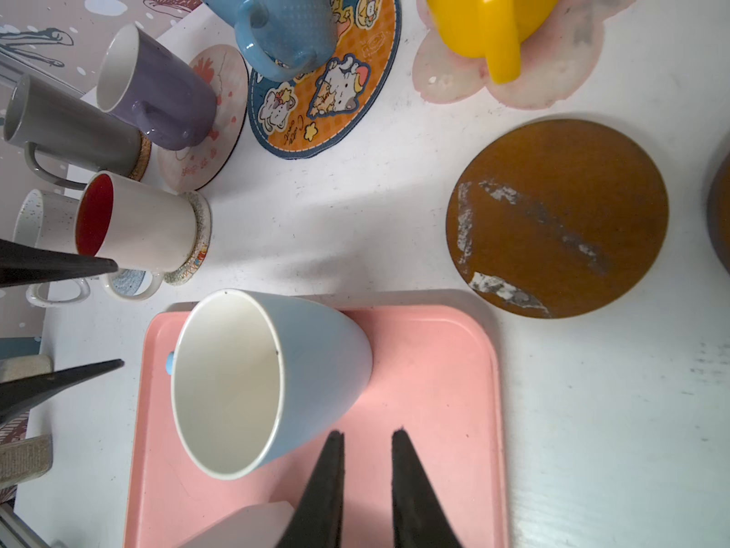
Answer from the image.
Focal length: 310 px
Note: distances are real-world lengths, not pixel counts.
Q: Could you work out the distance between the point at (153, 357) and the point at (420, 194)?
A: about 0.352 m
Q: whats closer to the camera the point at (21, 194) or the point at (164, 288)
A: the point at (164, 288)
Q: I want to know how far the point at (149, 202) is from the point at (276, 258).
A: about 0.139 m
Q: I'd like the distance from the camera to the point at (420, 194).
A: about 0.227 m
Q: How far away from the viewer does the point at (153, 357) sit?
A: about 0.362 m
